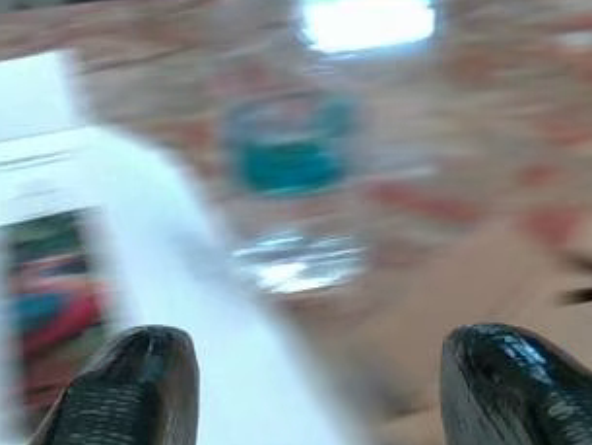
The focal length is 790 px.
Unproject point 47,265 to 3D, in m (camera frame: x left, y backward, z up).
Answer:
(0.087, -0.272, -0.015)

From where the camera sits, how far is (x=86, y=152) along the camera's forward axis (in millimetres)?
369

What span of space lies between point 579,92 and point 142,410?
463 millimetres

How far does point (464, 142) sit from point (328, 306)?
0.559 feet

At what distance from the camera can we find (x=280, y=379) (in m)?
0.237

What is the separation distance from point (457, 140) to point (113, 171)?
0.188m

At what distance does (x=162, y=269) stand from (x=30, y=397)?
7.3cm

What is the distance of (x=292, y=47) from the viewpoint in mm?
270

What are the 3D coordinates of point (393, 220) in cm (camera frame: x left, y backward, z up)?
(-4.3, -35.5, 0.0)

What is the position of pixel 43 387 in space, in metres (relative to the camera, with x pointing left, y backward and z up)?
(0.071, -0.215, -0.046)

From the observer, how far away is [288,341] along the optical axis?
27.1 cm

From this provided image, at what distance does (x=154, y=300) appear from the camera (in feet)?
0.821

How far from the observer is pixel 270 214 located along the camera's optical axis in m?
0.297

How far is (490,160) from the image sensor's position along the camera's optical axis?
40.7 cm

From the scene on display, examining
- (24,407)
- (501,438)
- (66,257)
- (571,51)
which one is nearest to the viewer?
(501,438)

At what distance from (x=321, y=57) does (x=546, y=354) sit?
20.5 centimetres

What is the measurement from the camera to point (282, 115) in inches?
10.98

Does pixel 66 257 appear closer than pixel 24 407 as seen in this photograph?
No

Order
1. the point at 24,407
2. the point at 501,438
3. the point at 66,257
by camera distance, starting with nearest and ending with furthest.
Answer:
1. the point at 501,438
2. the point at 24,407
3. the point at 66,257

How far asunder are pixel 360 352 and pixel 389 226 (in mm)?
96

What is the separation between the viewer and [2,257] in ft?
0.922

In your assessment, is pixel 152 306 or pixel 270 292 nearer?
pixel 152 306

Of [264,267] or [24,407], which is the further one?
[264,267]
